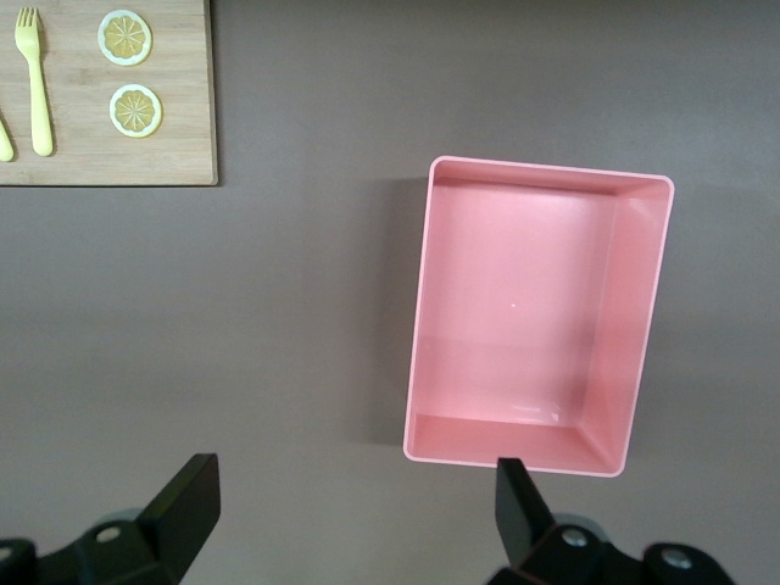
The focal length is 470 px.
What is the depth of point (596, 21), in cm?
53.1
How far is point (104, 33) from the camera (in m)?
0.53
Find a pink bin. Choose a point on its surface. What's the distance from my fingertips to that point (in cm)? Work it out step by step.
Where the fingertips would meet: pixel (362, 466), depth: about 16.4 cm
Pink bin: pixel (540, 267), depth: about 57.8 cm
Forward = object depth - fingertip depth = 57.8 - 16.4 = 41.4 cm
Right of the fingertips: about 19.1 cm
Down from the fingertips: about -9.3 cm
Total distance = sqrt(forward^2 + right^2 + down^2) = sqrt(41.4^2 + 19.1^2 + (-9.3)^2) = 46.5 cm
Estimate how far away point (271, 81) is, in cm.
54.6
